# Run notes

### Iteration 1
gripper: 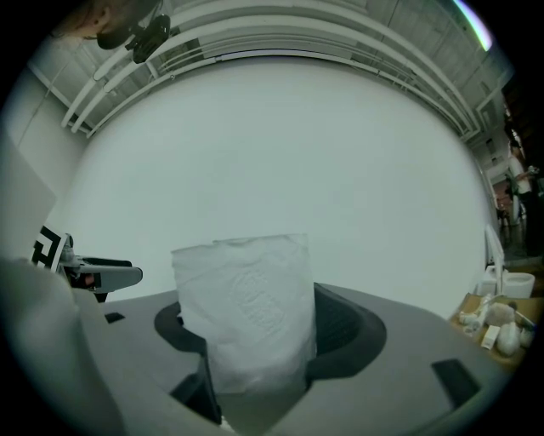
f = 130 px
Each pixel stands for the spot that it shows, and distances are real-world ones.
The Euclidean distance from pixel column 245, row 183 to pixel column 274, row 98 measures 0.466 m.
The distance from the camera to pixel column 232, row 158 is 0.371 m.
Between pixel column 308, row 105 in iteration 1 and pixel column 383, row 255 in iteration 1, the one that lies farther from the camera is pixel column 308, row 105 in iteration 1.

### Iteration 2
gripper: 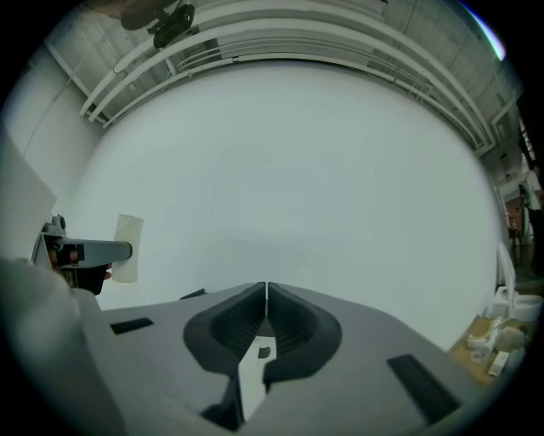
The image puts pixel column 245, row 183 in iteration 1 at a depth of 0.349 m.
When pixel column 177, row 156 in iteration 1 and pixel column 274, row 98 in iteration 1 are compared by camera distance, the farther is pixel column 274, row 98 in iteration 1.
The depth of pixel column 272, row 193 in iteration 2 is 0.309 m.
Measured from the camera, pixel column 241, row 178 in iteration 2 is 0.325 m away.
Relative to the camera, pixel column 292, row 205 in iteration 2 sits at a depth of 0.298 m.
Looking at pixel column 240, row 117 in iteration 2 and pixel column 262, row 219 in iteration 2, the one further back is pixel column 240, row 117 in iteration 2.
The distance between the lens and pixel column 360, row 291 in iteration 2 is 0.239 m.
